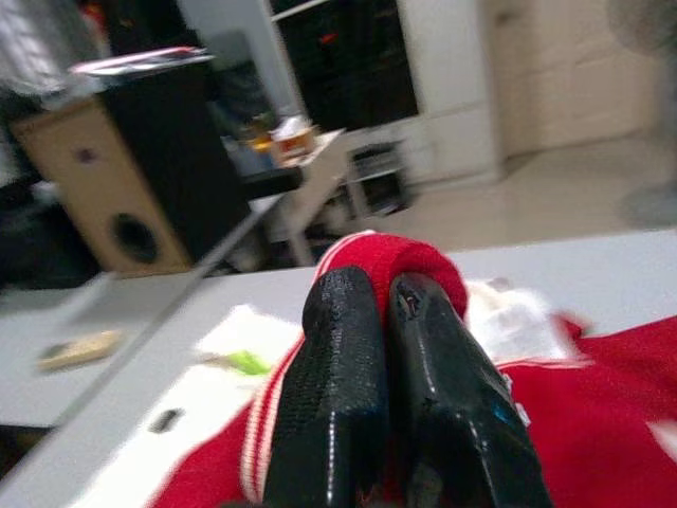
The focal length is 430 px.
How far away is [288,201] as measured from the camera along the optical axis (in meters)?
1.076

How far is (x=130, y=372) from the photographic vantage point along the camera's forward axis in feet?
1.877

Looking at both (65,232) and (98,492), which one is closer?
(98,492)

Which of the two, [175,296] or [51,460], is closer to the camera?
[51,460]

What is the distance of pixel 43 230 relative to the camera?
84.6 cm

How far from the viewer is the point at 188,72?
2.792 ft

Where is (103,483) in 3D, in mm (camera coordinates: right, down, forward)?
(-227, 218, 406)

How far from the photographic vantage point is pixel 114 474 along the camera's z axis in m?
0.411

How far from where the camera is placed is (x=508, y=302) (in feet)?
1.244

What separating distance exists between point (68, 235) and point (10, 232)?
128mm

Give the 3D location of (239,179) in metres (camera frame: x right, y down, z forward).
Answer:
(-0.222, -0.167, 0.939)

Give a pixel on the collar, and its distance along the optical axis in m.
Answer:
[394,257], 0.092 m

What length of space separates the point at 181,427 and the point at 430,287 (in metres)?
0.441

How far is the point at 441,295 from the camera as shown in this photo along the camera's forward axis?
0.078 m

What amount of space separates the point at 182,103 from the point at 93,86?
0.154 meters

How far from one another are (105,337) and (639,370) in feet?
2.206

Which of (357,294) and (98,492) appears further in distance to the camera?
(98,492)

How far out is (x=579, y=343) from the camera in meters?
0.372
